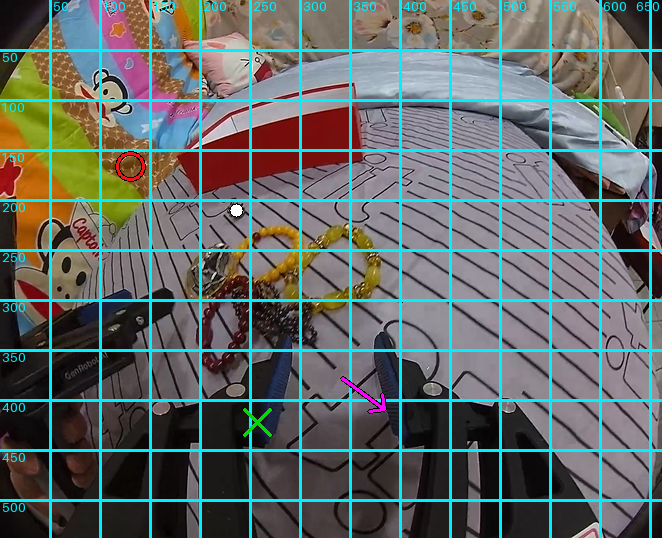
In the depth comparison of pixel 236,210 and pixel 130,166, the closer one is pixel 236,210.
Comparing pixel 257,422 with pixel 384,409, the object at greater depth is pixel 384,409.
